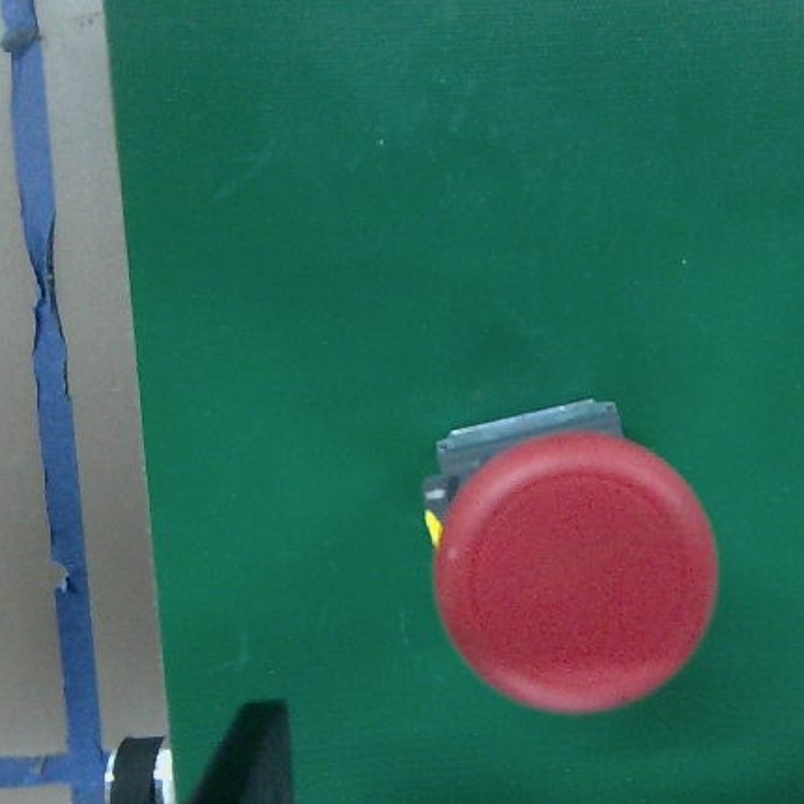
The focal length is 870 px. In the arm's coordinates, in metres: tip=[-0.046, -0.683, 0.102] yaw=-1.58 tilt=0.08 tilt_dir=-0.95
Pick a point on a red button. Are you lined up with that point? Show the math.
Red button: at (574, 558)
Where the gripper would land: (525, 657)
Offset right in the picture ~ 0.004 m
Offset up in the picture ~ 0.033 m
Picture right, in the arm's axes = (cos(yaw), sin(yaw)) = (cos(-1.58), sin(-1.58)) = (-0.009, -1.000)
Picture up, in the arm's axes = (-sin(yaw), cos(yaw)) = (1.000, -0.009)
Move = offset right * picture right + offset up * picture up = 0.004 * (-0.009, -1.000) + 0.033 * (1.000, -0.009) = (0.033, -0.004) m
Goal = tip + move = (-0.046, -0.683) + (0.033, -0.004) = (-0.013, -0.687) m
Distance to move = sqrt(0.033**2 + (-0.004)**2) = 0.033 m
Lined up (within 0.02 m)? 0.033 >= 0.02, so no
